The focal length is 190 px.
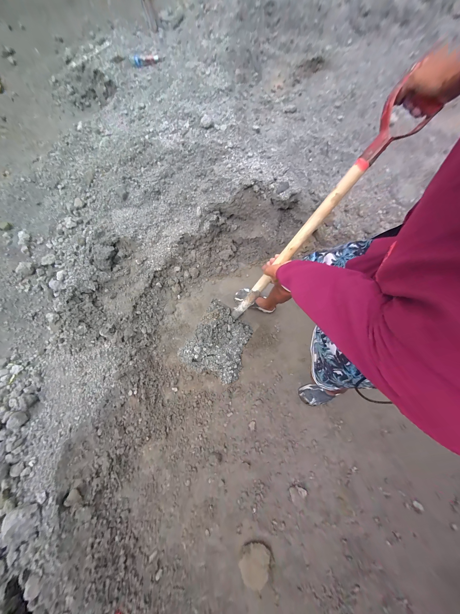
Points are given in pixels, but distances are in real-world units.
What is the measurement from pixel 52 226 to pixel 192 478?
190.0cm

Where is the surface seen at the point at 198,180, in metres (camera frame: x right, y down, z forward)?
(-0.190, -0.770, 1.185)

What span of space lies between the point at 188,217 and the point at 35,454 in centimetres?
158.1

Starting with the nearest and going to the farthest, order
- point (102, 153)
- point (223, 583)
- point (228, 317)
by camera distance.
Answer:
point (228, 317) → point (223, 583) → point (102, 153)

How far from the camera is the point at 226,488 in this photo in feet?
3.543

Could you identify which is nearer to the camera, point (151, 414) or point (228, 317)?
point (228, 317)

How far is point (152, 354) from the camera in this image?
4.028 ft

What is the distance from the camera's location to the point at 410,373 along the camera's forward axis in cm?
13.0

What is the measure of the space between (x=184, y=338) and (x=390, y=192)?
6.566 ft

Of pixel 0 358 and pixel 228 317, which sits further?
pixel 0 358

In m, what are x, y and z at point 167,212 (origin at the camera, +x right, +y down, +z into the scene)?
(-0.395, -0.591, 1.218)

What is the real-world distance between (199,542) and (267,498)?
16.91 inches

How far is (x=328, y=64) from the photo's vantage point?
5.783ft

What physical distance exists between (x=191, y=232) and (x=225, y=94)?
1.019 metres

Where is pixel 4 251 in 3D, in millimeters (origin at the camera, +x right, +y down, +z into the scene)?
(-1573, -387, 1356)

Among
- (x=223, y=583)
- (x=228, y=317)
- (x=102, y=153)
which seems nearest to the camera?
(x=228, y=317)

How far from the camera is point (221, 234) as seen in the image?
50.95 inches

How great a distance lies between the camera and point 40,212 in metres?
1.411

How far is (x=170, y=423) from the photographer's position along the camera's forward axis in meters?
1.155

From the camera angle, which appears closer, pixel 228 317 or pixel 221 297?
pixel 228 317

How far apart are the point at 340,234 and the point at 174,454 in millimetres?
1788

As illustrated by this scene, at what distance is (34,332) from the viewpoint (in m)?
1.251

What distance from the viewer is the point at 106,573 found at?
951 mm
